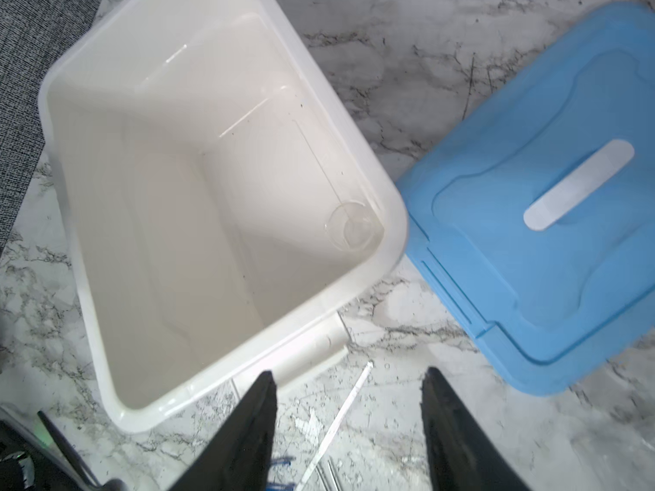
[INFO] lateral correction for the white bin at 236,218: left
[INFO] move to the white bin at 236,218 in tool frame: 141 mm left / 84 mm down / 294 mm forward
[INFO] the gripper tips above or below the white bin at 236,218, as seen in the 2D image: below
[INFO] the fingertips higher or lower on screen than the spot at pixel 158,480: higher
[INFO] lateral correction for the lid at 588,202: right
